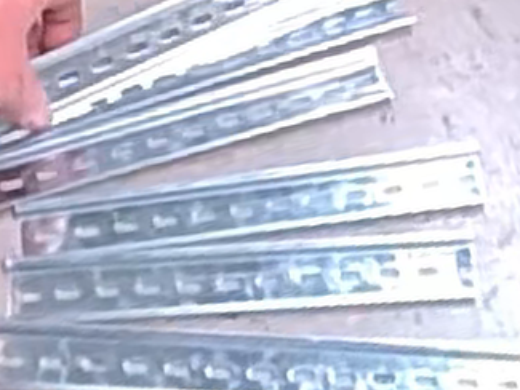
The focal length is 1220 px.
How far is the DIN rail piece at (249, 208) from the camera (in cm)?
64.3
